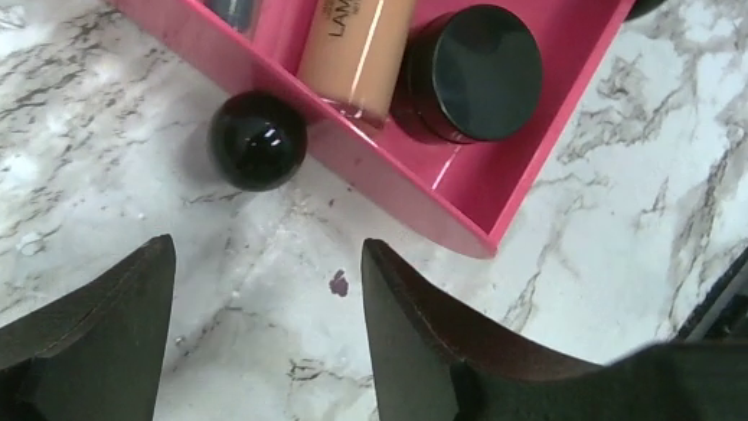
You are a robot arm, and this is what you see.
> Is the gripper pointing at the peach tube near (363, 13) tightly enough, meaning within 20 millimeters? Write 1 for yes and 0 for no.
0
> distance camera the peach tube near (363, 13)
I need it in millimeters. Leave out the unit.
174
